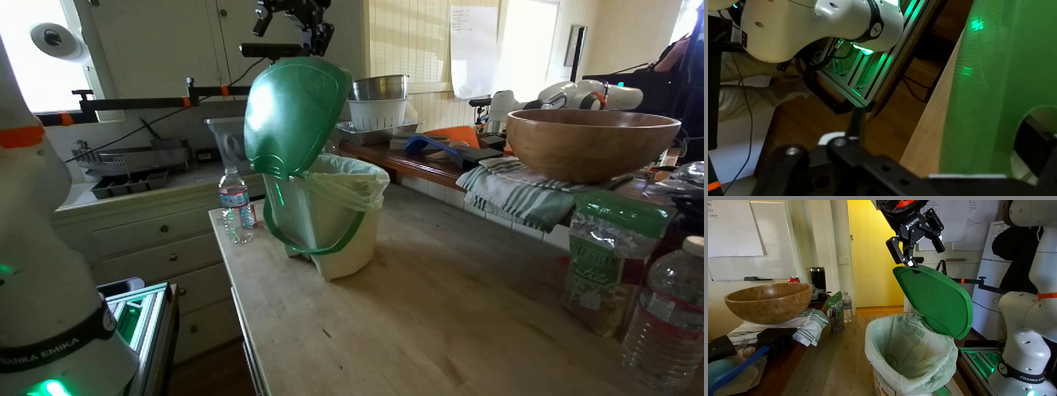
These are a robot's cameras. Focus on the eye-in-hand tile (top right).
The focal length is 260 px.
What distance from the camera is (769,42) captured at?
47.0 centimetres

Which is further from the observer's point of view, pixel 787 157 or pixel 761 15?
pixel 761 15

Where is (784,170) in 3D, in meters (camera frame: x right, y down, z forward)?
(-0.036, 0.026, 0.098)

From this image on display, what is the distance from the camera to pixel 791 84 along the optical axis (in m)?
1.789

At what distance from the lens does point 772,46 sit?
47.7 centimetres

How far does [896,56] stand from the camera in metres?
0.753

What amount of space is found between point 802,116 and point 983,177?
2189 millimetres

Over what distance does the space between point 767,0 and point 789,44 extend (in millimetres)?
86

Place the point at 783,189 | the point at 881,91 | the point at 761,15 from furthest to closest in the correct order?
the point at 881,91 → the point at 761,15 → the point at 783,189

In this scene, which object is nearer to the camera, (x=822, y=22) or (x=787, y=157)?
(x=787, y=157)

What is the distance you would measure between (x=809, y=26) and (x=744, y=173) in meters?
2.386

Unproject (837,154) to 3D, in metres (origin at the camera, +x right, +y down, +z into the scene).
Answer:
(-0.018, 0.023, 0.109)

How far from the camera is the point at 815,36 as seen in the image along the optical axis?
528 mm

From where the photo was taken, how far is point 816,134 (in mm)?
2095

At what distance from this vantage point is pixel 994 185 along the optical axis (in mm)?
93

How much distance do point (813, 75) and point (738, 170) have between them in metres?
1.917

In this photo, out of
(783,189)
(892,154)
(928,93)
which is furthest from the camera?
(892,154)

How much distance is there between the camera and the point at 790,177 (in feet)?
0.309

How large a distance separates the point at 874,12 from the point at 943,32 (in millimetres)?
882

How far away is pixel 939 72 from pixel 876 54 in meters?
0.735

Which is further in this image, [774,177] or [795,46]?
[795,46]

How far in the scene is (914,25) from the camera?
2.369 ft

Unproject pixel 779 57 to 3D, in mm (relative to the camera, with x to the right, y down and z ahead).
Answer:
(-196, -77, 504)
